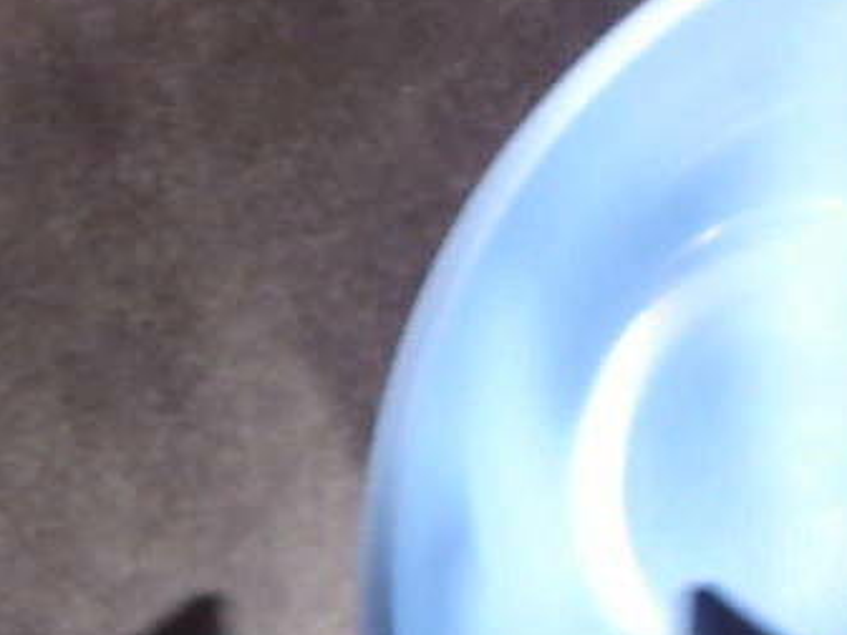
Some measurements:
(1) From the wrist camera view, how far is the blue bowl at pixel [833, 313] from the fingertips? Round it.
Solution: 7cm
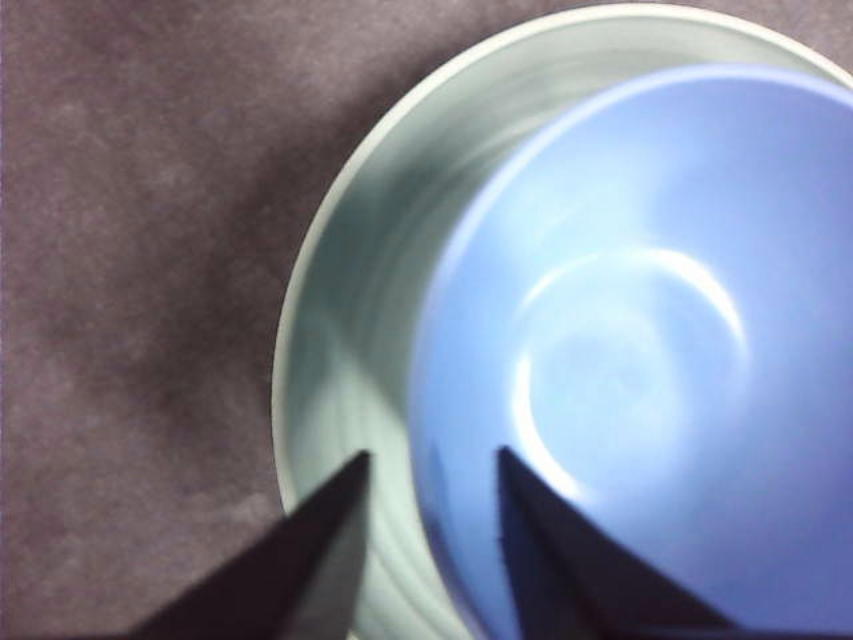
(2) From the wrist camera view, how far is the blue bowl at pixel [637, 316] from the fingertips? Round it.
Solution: 8cm
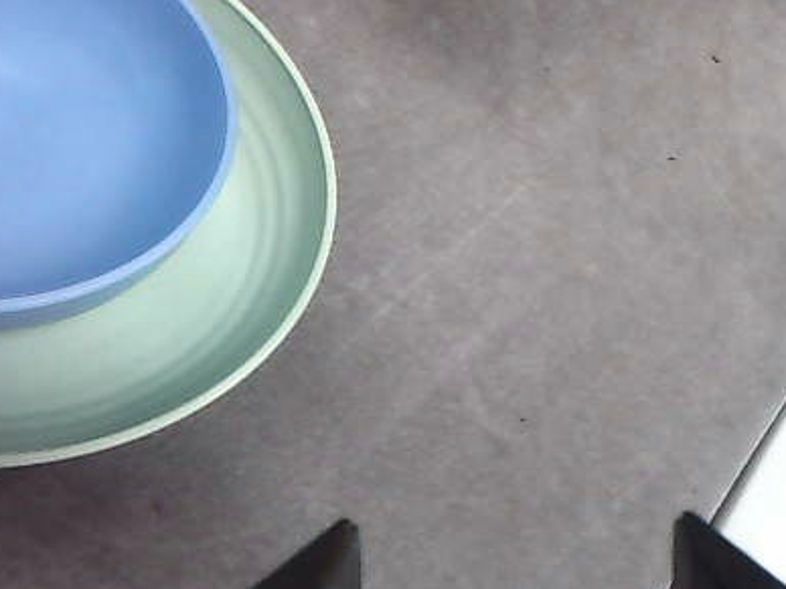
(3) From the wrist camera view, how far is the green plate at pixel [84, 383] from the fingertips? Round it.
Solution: 18cm
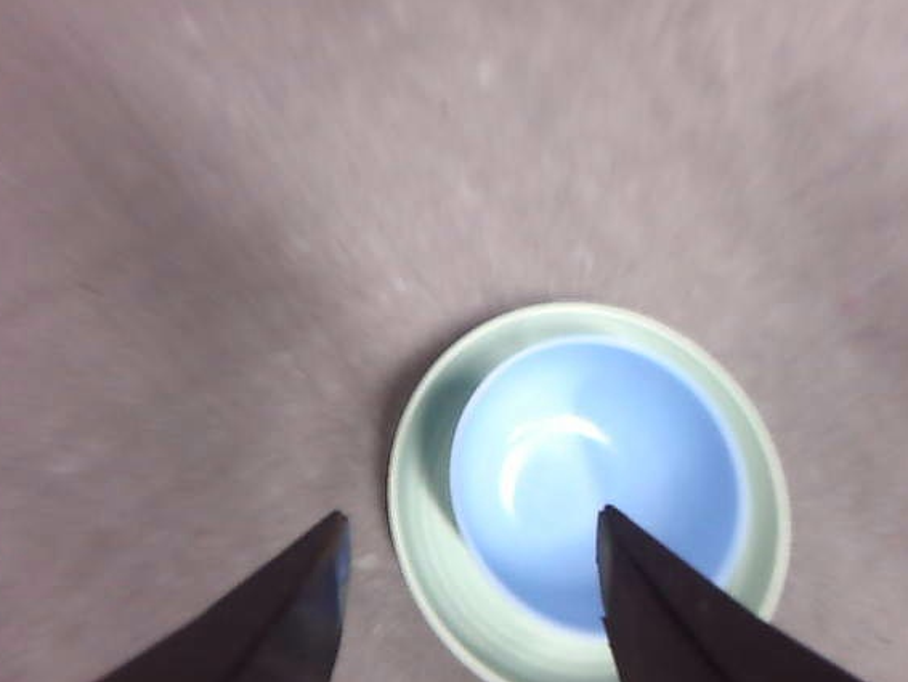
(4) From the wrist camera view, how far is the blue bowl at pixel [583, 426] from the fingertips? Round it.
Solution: 28cm
